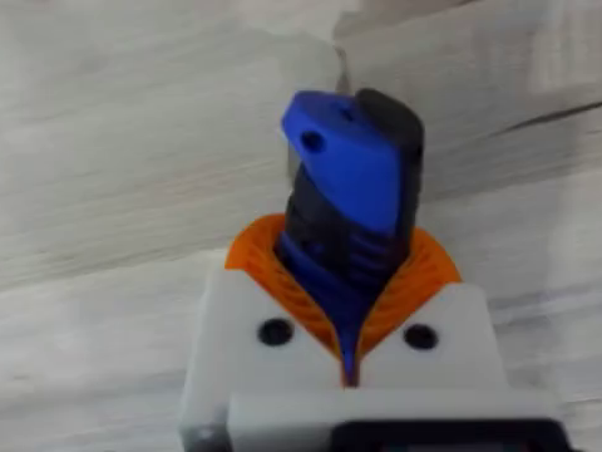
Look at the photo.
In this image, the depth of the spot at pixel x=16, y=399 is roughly 34.5 centimetres.
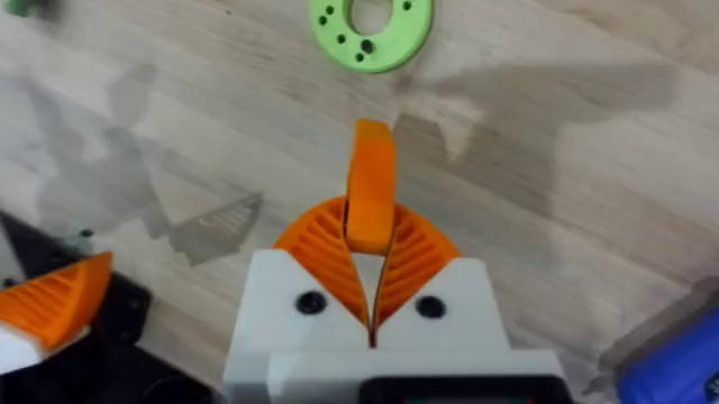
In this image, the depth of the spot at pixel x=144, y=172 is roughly 38.8 centimetres.
